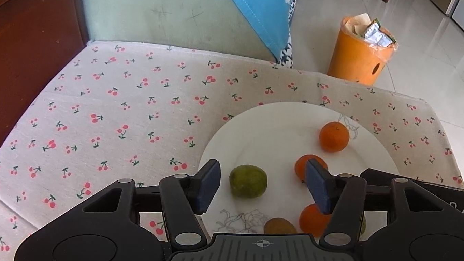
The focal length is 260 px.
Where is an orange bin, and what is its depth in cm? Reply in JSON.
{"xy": [357, 60], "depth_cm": 72.5}
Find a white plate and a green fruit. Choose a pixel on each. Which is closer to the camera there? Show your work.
White plate: at (267, 137), depth ≈ 26.8 cm
Green fruit: at (247, 179), depth ≈ 20.6 cm
Depths: 20.6 < 26.8
Answer: green fruit
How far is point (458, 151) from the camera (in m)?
0.792
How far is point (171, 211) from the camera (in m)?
0.074
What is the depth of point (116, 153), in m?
0.224
